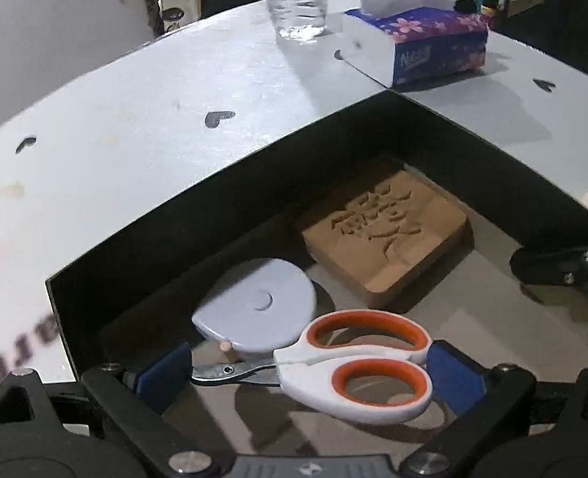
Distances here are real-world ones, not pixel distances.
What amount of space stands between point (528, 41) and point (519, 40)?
0.131 ft

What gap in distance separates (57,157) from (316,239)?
26.9 centimetres

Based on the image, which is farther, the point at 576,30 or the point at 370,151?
the point at 576,30

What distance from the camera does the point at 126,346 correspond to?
0.180 meters

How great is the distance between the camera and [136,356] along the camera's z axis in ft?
0.606

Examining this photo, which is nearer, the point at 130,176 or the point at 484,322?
the point at 484,322

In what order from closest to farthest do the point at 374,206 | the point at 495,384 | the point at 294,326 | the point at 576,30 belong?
the point at 495,384 → the point at 294,326 → the point at 374,206 → the point at 576,30

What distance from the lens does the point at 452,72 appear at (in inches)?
13.02

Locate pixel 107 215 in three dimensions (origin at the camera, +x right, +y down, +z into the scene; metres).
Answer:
(-0.129, -0.017, 0.260)

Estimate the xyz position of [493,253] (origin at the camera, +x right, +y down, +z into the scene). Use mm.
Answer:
(106, 7, 197)

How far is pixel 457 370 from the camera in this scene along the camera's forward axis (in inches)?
4.47

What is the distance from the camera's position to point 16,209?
0.916 ft

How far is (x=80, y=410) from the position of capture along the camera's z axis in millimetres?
83

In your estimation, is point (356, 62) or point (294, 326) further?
point (356, 62)

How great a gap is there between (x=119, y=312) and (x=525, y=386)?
0.165m

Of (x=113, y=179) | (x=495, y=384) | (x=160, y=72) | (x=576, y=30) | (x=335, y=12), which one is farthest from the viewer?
(x=576, y=30)

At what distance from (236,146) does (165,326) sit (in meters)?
0.152

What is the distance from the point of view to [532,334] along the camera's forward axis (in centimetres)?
17.2

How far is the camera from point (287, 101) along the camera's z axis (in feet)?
1.075

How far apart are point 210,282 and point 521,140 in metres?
0.251

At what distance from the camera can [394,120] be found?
8.23 inches

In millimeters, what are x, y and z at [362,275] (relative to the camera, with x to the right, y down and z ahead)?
(31, 17, 182)

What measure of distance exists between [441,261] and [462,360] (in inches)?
3.94
